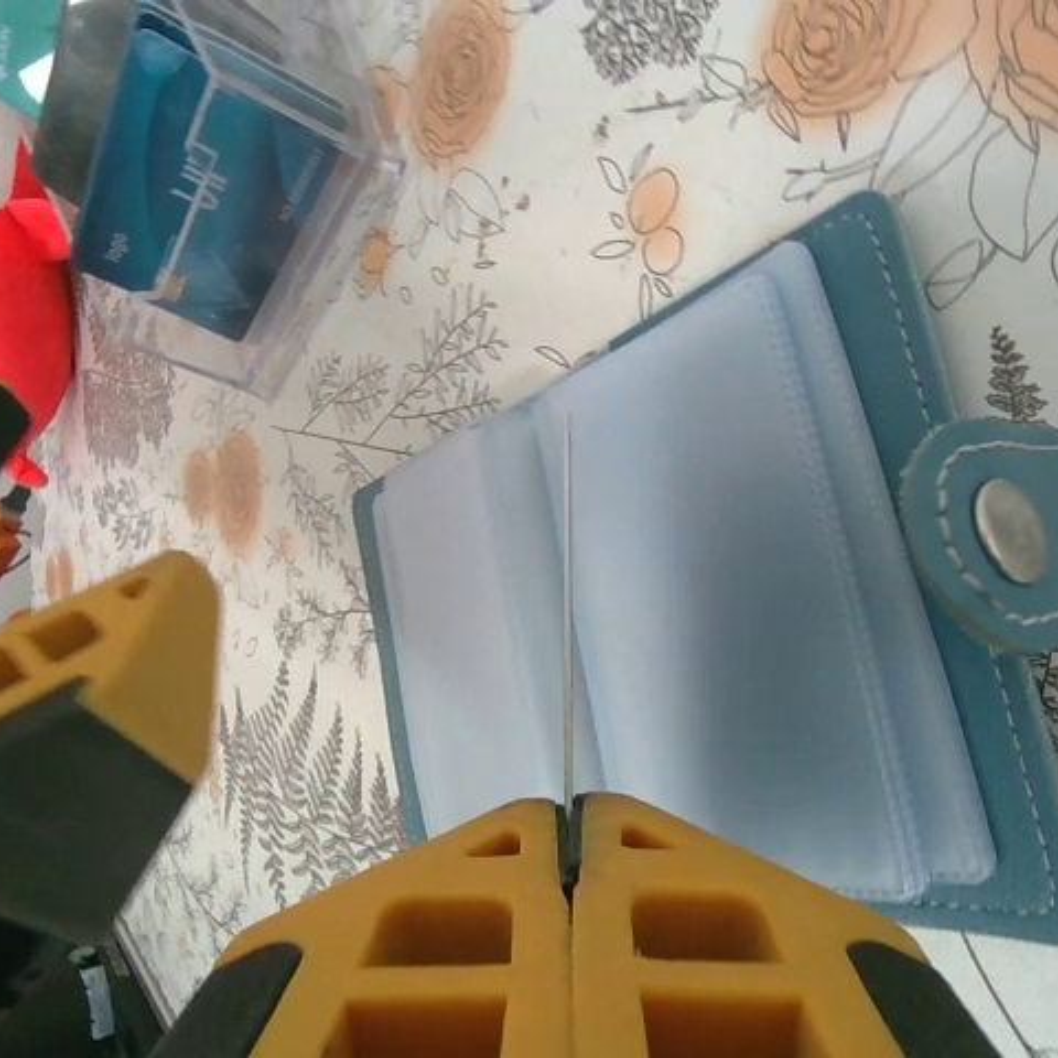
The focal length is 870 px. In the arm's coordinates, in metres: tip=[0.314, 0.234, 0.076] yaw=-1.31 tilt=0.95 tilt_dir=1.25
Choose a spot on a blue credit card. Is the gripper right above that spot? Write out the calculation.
Blue credit card: at (208, 181)
Where the gripper would land: (845, 756)
Gap right in the picture ≈ -0.176 m
Gap up in the picture ≈ 0.132 m
Picture right, in the arm's axes = (cos(yaw), sin(yaw)) = (cos(-1.31), sin(-1.31)) = (0.258, -0.966)
Picture up, in the arm's axes = (-sin(yaw), cos(yaw)) = (0.966, 0.258)
Move = gap right × picture right + gap up × picture up = -0.176 × (0.258, -0.966) + 0.132 × (0.966, 0.258) = (0.082, 0.204) m
New position = tip + move = (0.314, 0.234) + (0.082, 0.204) = (0.396, 0.438) m
Distance to move = √(0.082² + 0.204²) = 0.220 m
Lined up (within 0.02 m)? 0.220 ≥ 0.02, so no
